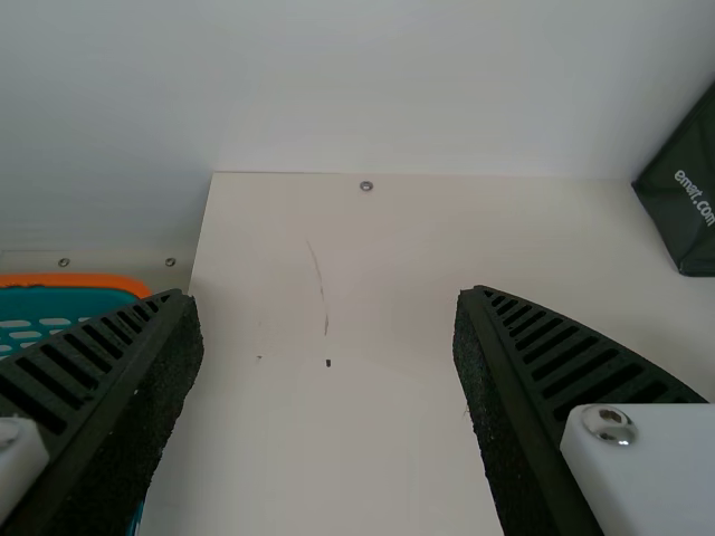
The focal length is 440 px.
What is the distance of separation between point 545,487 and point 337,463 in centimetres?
28.7

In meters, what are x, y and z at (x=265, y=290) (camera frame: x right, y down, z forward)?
(-0.084, 0.027, 0.400)

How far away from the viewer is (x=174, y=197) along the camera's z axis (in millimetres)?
509

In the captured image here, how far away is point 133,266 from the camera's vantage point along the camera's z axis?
1.895 ft

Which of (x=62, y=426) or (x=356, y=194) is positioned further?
(x=356, y=194)

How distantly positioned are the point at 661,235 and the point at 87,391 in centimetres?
53.6

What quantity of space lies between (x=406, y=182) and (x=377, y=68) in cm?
13.5

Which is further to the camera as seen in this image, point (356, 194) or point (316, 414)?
point (356, 194)

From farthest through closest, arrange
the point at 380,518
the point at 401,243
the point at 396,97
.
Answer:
the point at 401,243, the point at 396,97, the point at 380,518

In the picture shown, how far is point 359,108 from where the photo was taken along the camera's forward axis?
0.420 metres

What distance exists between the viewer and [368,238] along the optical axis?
1.444 feet

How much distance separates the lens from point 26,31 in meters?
0.351

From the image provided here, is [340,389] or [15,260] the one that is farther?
[15,260]

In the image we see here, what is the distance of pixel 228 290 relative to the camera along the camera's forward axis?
0.398 m

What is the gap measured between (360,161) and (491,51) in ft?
0.547

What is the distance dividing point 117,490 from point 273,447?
0.886ft

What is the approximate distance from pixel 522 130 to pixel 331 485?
376 mm

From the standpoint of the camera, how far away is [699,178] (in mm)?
425

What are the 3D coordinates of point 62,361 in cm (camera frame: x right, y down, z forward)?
(-5.9, 2.0, 8.5)

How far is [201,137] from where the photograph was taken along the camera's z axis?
1.449 ft

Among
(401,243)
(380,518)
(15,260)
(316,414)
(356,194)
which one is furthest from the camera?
(15,260)

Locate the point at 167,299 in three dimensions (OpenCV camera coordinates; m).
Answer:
(-0.049, 0.010, 0.112)

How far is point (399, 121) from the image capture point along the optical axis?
0.433 metres
